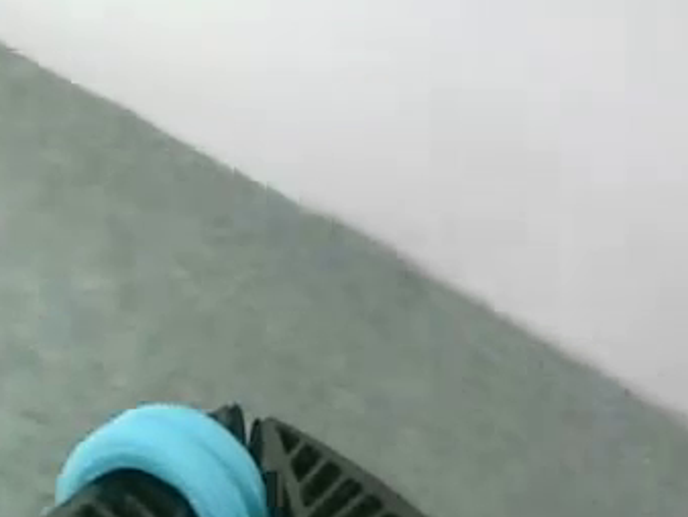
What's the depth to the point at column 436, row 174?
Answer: Approx. 46.9 cm
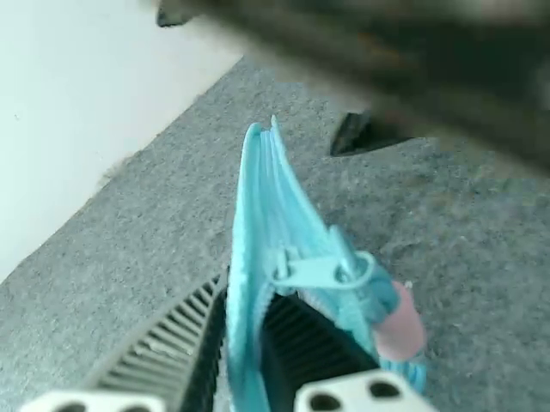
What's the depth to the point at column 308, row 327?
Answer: Approx. 9.7 cm
